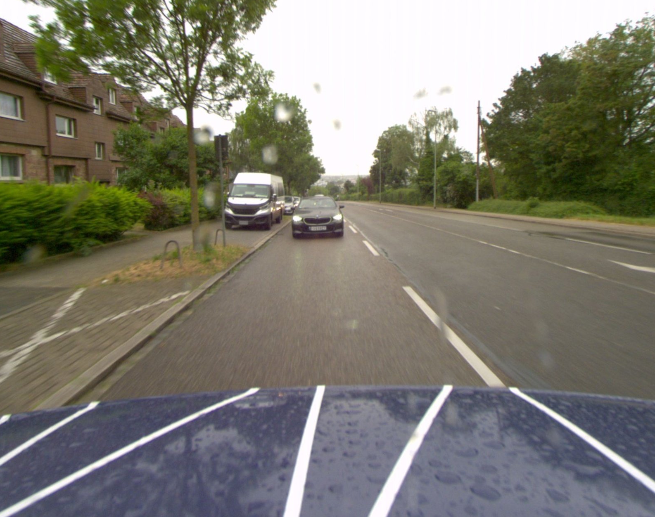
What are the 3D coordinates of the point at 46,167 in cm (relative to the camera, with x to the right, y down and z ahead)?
(-1396, -450, 1796)

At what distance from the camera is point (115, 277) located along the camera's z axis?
753 cm

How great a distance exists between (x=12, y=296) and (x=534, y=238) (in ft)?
46.5

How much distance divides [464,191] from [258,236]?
28565mm

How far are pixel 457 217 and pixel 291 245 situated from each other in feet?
55.1

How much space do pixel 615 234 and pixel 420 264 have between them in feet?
34.7

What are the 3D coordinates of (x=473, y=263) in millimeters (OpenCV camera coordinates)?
(3245, 67, 8570)

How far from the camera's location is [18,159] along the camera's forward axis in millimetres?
16549

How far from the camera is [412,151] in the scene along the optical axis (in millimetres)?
49721

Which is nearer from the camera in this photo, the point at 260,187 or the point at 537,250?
the point at 537,250

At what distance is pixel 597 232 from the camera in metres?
15.3

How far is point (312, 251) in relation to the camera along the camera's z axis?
1109cm

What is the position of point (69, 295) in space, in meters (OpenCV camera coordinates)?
(-4.19, 0.57, 6.22)

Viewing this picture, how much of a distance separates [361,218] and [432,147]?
27.7m

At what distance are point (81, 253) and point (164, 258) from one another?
2.16 meters

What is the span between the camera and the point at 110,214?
10294mm

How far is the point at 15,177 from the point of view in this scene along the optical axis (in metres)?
16.8

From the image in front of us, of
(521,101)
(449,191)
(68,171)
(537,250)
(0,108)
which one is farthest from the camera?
(449,191)

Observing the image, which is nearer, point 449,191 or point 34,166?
point 34,166

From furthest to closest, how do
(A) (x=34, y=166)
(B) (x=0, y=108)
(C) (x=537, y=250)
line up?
1. (A) (x=34, y=166)
2. (B) (x=0, y=108)
3. (C) (x=537, y=250)

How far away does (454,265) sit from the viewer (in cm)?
855

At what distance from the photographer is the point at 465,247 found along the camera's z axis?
1100 centimetres
